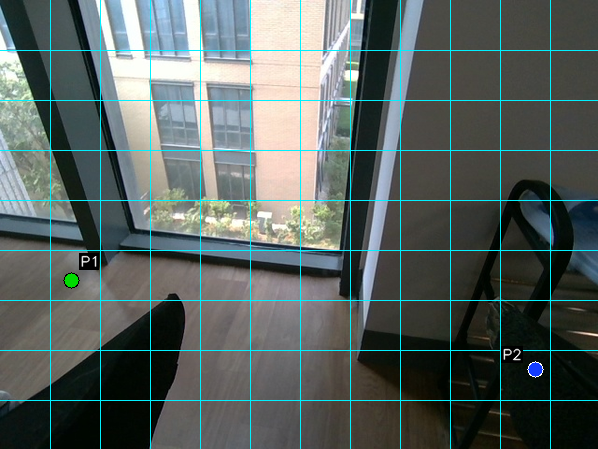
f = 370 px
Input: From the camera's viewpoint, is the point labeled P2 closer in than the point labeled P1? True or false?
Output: true
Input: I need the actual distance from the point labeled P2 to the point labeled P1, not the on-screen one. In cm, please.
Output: about 131 cm
